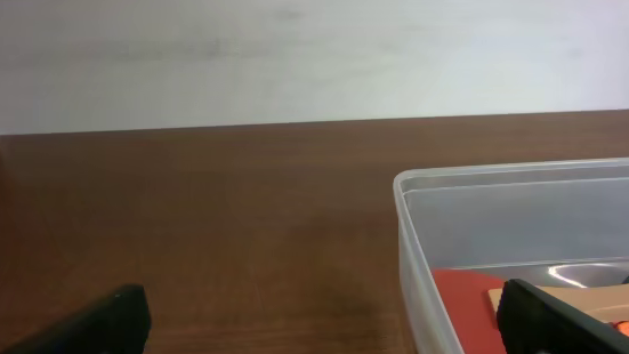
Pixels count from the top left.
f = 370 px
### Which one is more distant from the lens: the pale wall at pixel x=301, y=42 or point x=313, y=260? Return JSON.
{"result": "pale wall at pixel x=301, y=42"}

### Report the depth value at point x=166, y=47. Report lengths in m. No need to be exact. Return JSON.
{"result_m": 0.58}

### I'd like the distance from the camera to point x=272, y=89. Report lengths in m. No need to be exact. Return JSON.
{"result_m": 0.61}

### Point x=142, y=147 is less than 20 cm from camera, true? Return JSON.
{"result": false}

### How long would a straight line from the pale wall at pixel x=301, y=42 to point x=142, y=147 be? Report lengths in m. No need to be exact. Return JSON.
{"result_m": 0.30}

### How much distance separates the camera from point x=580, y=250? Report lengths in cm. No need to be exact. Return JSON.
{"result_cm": 32}

